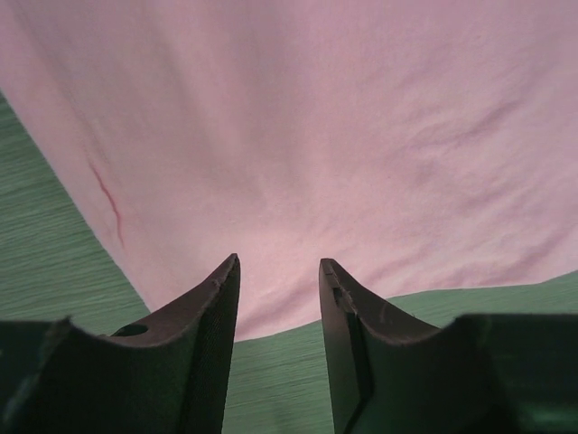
1. The surface at x=170, y=66 and the pink cloth at pixel x=298, y=136: distance?
a: 0.133 m
b: 0.068 m
b: 0.068 m
2. Is the surface at x=170, y=66 in excess of 0.4 m from the lens?
a: Yes
b: No
b: No
3. Is the distance from the camera to the pink cloth at pixel x=298, y=136 greater than the distance to the surface at x=562, y=309?
a: No
b: Yes
a: No
4. Find the distance between the surface at x=348, y=363 and the camera.
a: 0.175 m
b: 0.121 m
c: 0.084 m
c: 0.084 m
